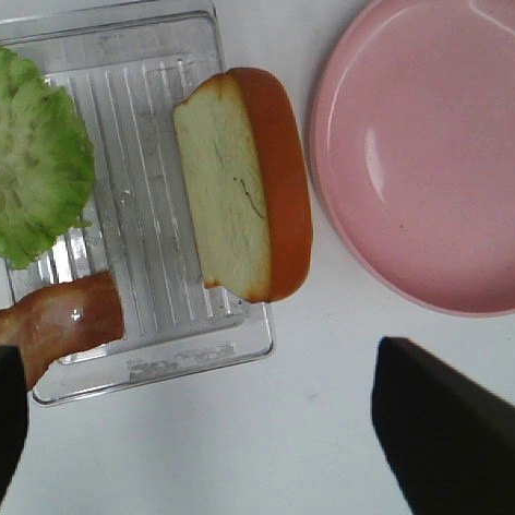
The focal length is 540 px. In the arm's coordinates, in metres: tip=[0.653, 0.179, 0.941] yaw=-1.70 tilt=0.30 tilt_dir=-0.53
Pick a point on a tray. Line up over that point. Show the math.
Tray: pixel (127, 60)
Where the gripper would land: (147, 260)
Error right in the image ≈ -0.012 m
Error up in the image ≈ 0.119 m
Image right, in the arm's axes = (cos(yaw), sin(yaw)) = (cos(-1.70), sin(-1.70)) = (-0.129, -0.992)
Image up, in the arm's axes = (-sin(yaw), cos(yaw)) = (0.992, -0.129)
Move = error right × image right + error up × image up = -0.012 × (-0.129, -0.992) + 0.119 × (0.992, -0.129) = (0.120, -0.003) m
New position = tip + move = (0.653, 0.179) + (0.120, -0.003) = (0.773, 0.176) m
Distance to move = √(0.120² + (-0.003)²) = 0.120 m
Lined up before moving (within 0.02 m)? 0.120 ≥ 0.02, so no
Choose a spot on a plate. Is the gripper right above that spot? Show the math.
Plate: pixel (430, 119)
Where the gripper would land: (147, 260)
Error right in the image ≈ 0.177 m
Error up in the image ≈ 0.091 m
Image right, in the arm's axes = (cos(yaw), sin(yaw)) = (cos(-1.70), sin(-1.70)) = (-0.129, -0.992)
Image up, in the arm's axes = (-sin(yaw), cos(yaw)) = (0.992, -0.129)
Move = error right × image right + error up × image up = 0.177 × (-0.129, -0.992) + 0.091 × (0.992, -0.129) = (0.067, -0.187) m
New position = tip + move = (0.653, 0.179) + (0.067, -0.187) = (0.720, -0.008) m
Distance to move = √(0.067² + (-0.187)²) = 0.199 m
Lined up (within 0.02 m)? 0.199 ≥ 0.02, so no
